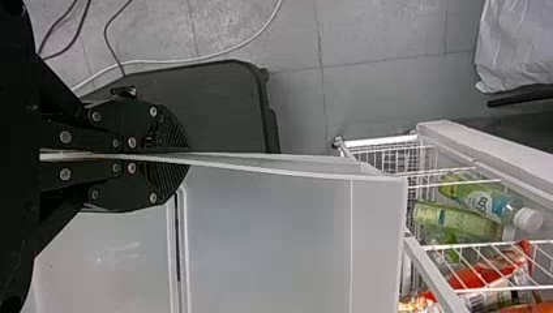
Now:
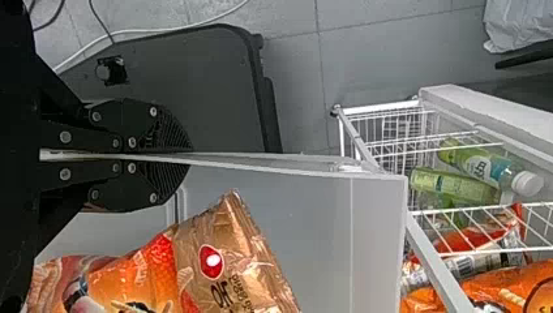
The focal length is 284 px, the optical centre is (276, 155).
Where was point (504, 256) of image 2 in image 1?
[514, 293]
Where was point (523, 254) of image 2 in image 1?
[532, 292]
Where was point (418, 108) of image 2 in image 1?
[416, 143]
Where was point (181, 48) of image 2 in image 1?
[193, 81]
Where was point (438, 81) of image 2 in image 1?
[434, 117]
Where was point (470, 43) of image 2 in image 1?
[462, 84]
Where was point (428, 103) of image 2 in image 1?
[426, 138]
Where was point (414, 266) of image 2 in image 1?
[427, 302]
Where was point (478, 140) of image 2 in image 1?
[476, 175]
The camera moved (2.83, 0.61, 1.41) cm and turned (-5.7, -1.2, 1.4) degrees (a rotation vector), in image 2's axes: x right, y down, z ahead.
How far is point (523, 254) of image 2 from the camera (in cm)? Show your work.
Same point in image 1: (532, 292)
Lens distortion: small
Without the rotation = (532, 292) rotated by (5.7, 1.2, -1.4) degrees = (535, 255)
Disparity in x = 535 - 523 = 12 px
Pixels from centre = 535 - 276 = 259 px
Depth = (focal length × move right - pixels from centre × move ahead) / disparity = (284 × 2.83 - 259 × 1.41) / 12 = (803.72 - 365.19) / 12 = 438.53 / 12 = 36.5 cm
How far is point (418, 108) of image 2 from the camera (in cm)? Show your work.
Same point in image 1: (416, 143)
Lens distortion: small
Without the rotation = (416, 143) rotated by (5.7, 1.2, -1.4) degrees = (424, 111)
Disparity in x = 424 - 418 = 6 px, too small to triangulate
Depth by eye ≈ 90.0 cm
